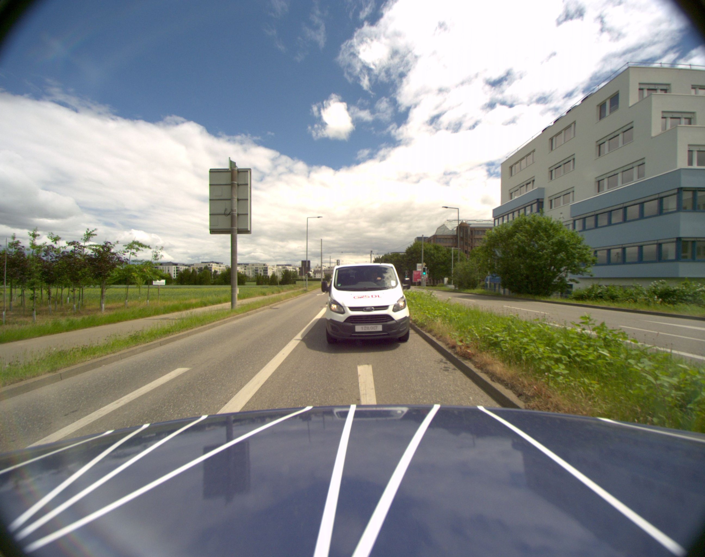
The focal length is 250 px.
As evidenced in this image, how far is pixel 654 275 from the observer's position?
1968cm

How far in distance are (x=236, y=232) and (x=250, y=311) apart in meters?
4.35

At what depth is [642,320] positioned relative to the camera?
9.10 meters

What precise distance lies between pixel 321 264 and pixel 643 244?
49.1 meters

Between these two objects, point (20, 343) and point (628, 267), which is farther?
point (628, 267)

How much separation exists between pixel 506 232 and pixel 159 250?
1060 inches

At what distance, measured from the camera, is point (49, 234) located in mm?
18895

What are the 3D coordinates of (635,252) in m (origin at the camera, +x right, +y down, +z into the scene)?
(24.87, -2.55, 21.89)

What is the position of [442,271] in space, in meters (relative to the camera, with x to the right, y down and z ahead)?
(25.53, -2.84, 71.08)

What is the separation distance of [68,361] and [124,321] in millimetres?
10665

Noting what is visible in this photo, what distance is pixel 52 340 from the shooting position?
9.45 m

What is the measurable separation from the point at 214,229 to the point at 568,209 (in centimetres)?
3600

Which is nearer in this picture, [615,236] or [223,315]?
[223,315]

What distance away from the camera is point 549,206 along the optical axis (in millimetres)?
31284

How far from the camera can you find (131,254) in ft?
63.5

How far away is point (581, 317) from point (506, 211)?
34.4m

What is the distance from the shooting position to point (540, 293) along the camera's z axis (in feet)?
56.8

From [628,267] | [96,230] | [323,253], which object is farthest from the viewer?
[323,253]

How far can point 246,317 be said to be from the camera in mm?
10812

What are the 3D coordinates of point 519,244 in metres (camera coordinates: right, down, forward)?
(11.31, -2.53, 16.95)

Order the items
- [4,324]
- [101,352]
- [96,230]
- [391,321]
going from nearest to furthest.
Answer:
[391,321] → [101,352] → [4,324] → [96,230]

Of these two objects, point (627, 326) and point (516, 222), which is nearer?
point (627, 326)

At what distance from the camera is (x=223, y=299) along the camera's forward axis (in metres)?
24.5
